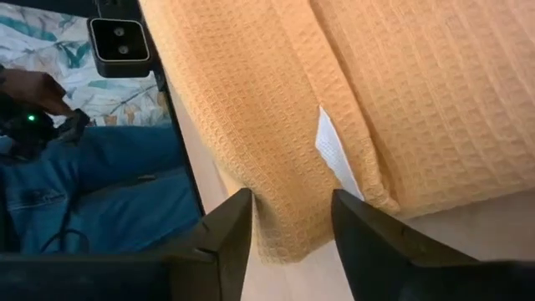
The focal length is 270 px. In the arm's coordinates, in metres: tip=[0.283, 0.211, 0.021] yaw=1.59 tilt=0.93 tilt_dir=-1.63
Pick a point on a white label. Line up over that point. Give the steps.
White label: at (336, 155)
Going straight down, the gripper lands at: (294, 198)
Error right in the picture ≈ 0.010 m
Error up in the picture ≈ 0.019 m
Picture right, in the arm's axes = (cos(yaw), sin(yaw)) = (cos(1.59), sin(1.59)) = (-0.019, 1.000)
Picture up, in the arm's axes = (-sin(yaw), cos(yaw)) = (-1.000, -0.019)
Move = error right × picture right + error up × picture up = 0.010 × (-0.019, 1.000) + 0.019 × (-1.000, -0.019) = (-0.019, 0.010) m
Goal = tip + move = (0.283, 0.211) + (-0.019, 0.010) = (0.264, 0.221) m
Length of the move = √((-0.019)² + 0.010²) = 0.021 m
Already lined up (within 0.02 m)? 0.021 ≥ 0.02, so no
